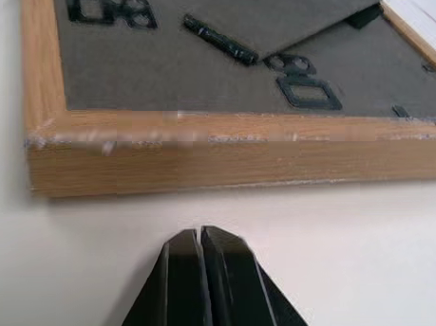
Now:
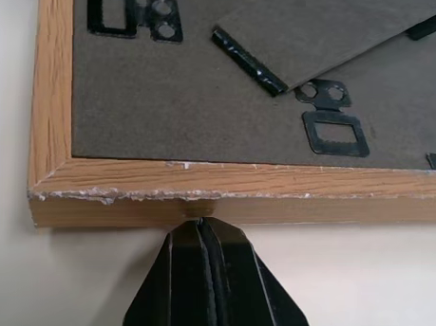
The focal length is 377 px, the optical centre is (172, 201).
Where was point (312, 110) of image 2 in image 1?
[284, 76]
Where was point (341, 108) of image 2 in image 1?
[309, 75]
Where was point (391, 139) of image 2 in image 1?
[358, 101]
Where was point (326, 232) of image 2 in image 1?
[305, 194]
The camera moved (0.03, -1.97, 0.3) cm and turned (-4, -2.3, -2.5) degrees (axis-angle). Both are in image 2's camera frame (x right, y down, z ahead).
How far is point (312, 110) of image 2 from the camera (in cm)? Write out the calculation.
Match in image 1: (284, 76)
Lens distortion: small
Without the rotation = (284, 76) rotated by (4, 2.3, 2.5) degrees = (310, 50)
Parallax in y = 50 − 110 = -60 px
Pixels from centre = 50 − 201 = -151 px
Depth = (focal length × move down − pixels from centre × move ahead) ÷ parallax = (377 × (-1.97) − (-151) × 0.3) ÷ (-60) = (-742.69 − (-45.3)) ÷ (-60) = -697.39 ÷ (-60) = 11.6 cm
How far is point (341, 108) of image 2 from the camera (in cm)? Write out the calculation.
Match in image 1: (309, 75)
Lens distortion: small
Without the rotation = (309, 75) rotated by (4, 2.3, 2.5) degrees = (336, 49)
Parallax in y = 49 − 108 = -59 px
Pixels from centre = 49 − 201 = -152 px
Depth = (focal length × move down − pixels from centre × move ahead) ÷ parallax = (377 × (-1.97) − (-152) × 0.3) ÷ (-59) = (-742.69 − (-45.6)) ÷ (-59) = -697.09 ÷ (-59) = 11.8 cm
